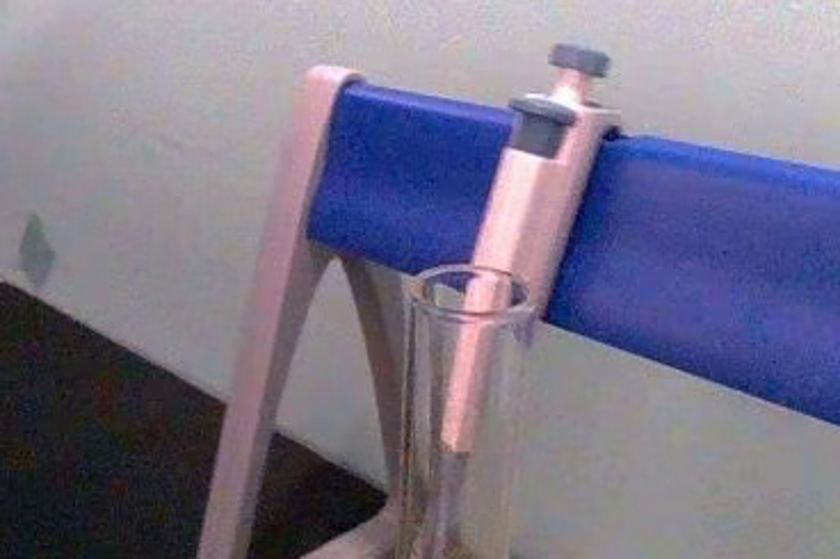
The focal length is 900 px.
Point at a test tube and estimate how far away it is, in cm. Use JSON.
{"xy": [475, 322], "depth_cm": 10.7}
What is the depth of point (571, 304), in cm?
29.8
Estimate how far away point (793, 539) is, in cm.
39.9
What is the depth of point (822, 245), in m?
0.249
